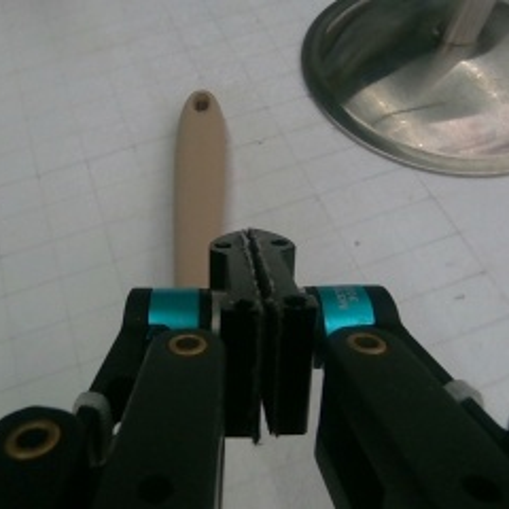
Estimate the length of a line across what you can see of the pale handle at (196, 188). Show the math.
Physical size ≈ 2.1 cm
Opposite edges: (174, 188), (223, 190)
Size in pixels = √((223 - 174)² + (190 - 188)²) = 49 px
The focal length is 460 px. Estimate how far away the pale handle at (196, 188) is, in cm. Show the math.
Distance from the camera = focal length · physical size / size in pixels = 460 · 2.1 / 49 = 19.7 cm
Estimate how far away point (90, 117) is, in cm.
23.2
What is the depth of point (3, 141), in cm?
22.8
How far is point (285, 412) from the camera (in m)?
0.077
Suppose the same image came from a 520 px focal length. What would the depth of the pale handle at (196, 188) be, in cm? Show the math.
Distance from the camera = focal length · physical size / size in pixels = 520 · 2.1 / 49 = 22.3 cm
